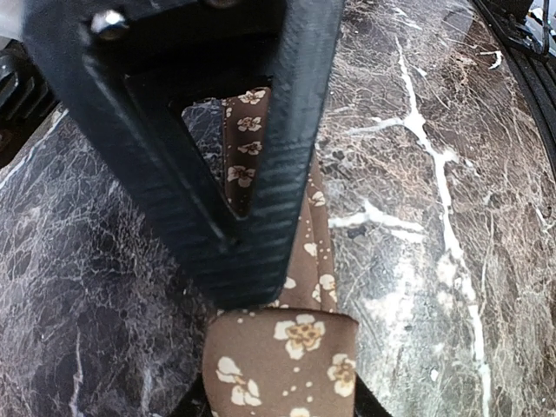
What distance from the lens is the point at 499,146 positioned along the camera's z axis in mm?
145

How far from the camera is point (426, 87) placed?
0.166 meters

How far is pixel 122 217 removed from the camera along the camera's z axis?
125 mm

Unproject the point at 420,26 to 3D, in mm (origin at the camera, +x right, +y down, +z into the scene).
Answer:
(134, -164, 209)

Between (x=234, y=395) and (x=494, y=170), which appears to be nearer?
(x=234, y=395)

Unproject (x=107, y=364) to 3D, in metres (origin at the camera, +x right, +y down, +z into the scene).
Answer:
(-0.065, 0.061, 0.095)

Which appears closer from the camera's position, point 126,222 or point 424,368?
point 424,368

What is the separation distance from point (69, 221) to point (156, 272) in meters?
0.057

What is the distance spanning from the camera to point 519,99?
0.169 m

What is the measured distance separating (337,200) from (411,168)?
0.146 ft

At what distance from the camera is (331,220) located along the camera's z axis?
123 millimetres

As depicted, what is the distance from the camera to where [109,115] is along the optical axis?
0.144 feet

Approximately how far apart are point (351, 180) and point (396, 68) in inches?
4.12

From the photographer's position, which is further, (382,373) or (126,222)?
(126,222)

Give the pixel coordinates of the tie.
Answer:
[287,348]

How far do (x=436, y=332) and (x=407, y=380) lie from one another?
0.075 ft

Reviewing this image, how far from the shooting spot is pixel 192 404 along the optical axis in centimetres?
6.2

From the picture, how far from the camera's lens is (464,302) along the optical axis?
0.105m
